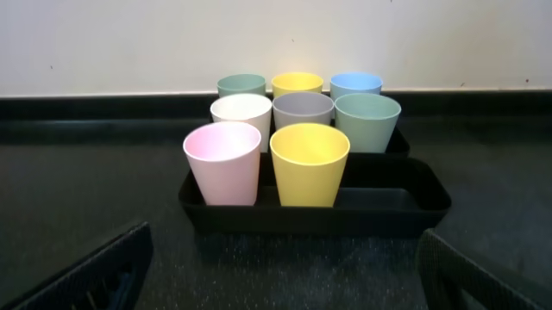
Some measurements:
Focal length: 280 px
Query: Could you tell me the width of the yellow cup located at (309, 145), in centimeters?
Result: 6.3 cm, roughly.
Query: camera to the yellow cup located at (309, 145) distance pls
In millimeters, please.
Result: I'd estimate 301 mm.
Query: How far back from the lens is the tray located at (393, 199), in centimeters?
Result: 31.8 cm or so.
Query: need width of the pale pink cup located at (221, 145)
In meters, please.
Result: Probably around 0.066 m.
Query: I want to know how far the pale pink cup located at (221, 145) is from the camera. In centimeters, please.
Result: 29.9 cm from the camera.
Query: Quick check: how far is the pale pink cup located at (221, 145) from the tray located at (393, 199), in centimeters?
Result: About 20.3 cm.
